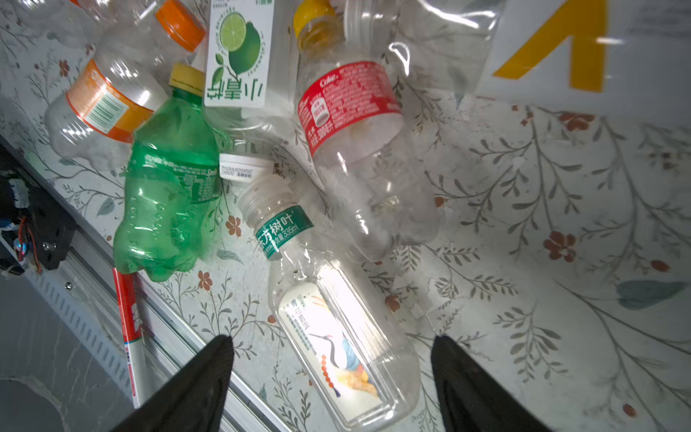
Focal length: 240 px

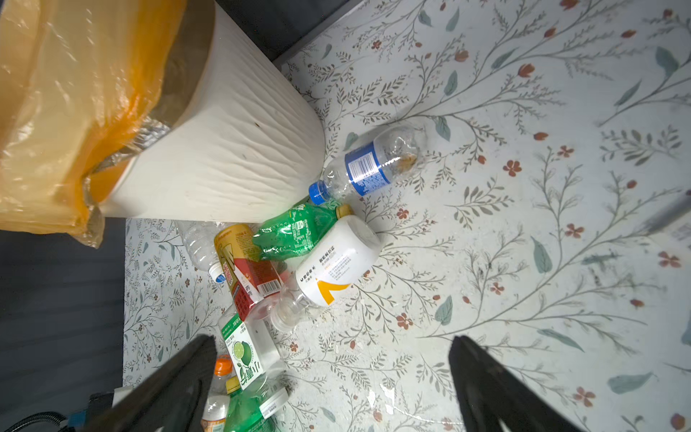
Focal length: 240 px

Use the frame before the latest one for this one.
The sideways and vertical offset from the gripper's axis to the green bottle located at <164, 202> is 12.4 centimeters left and 1.1 centimeters up.
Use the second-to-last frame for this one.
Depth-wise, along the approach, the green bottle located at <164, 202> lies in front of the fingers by 10.4 centimeters.
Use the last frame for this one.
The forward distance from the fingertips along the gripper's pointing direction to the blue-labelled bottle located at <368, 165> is 22.1 centimeters.
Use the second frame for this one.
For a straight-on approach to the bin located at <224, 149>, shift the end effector 10.2 centimeters left and 3.1 centimeters up.
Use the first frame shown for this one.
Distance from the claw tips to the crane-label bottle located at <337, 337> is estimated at 4.9 centimeters.
